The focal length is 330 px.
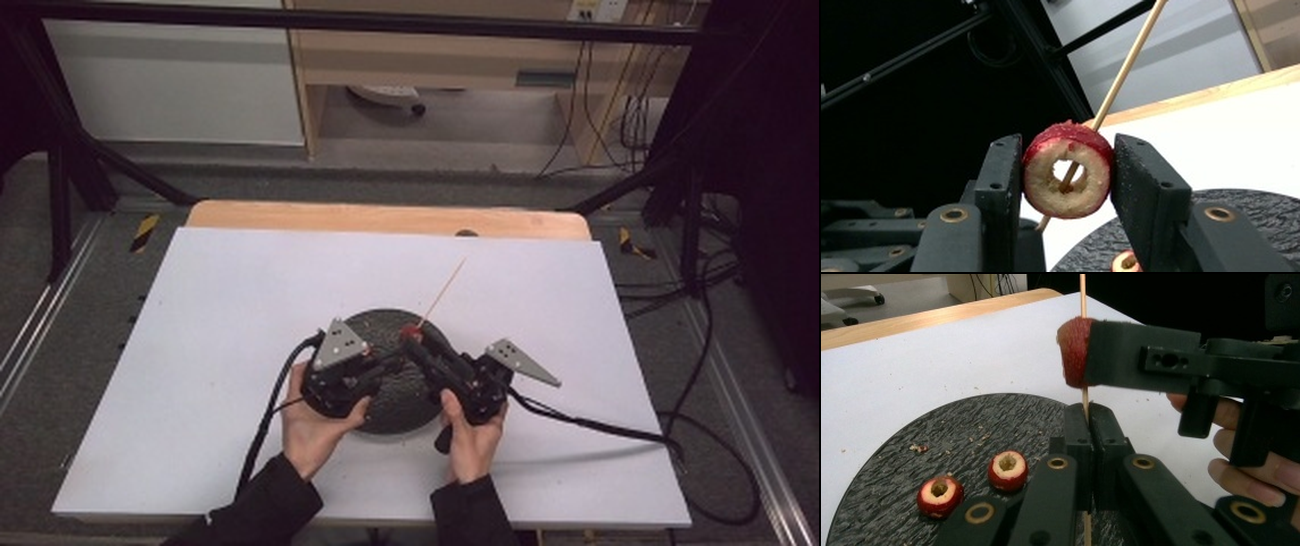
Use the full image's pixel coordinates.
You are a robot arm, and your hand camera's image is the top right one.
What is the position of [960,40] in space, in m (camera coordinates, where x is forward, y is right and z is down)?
(1.449, -0.446, -0.428)

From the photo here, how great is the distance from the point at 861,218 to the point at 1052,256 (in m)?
0.212

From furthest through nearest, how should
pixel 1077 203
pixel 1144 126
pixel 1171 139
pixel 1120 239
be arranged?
pixel 1144 126 > pixel 1171 139 > pixel 1120 239 > pixel 1077 203

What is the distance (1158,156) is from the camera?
93 mm

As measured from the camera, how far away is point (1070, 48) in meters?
1.503

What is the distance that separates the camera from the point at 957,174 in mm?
1385

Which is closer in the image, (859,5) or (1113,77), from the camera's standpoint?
(859,5)

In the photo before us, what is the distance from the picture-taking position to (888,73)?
1185 millimetres

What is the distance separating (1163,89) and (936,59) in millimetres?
1121

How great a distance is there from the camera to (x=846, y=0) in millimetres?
1169

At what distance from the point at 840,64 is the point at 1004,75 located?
682 millimetres

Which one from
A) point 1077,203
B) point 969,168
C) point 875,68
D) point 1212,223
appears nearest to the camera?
point 1212,223

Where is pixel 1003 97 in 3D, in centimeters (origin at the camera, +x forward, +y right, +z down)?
(156.5, -27.7, -18.4)

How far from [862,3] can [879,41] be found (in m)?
0.148

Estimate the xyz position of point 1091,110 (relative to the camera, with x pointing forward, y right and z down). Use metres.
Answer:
(1.791, 0.160, -0.134)

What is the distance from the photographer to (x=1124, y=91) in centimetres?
186.5

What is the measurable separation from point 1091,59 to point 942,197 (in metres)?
1.097

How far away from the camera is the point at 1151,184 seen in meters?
0.081

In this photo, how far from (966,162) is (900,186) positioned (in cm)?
29.3

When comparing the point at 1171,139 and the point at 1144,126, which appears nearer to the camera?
the point at 1171,139

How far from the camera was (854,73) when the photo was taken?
1.155m

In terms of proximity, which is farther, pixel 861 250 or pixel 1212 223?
pixel 861 250

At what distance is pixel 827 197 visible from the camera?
107.7 centimetres
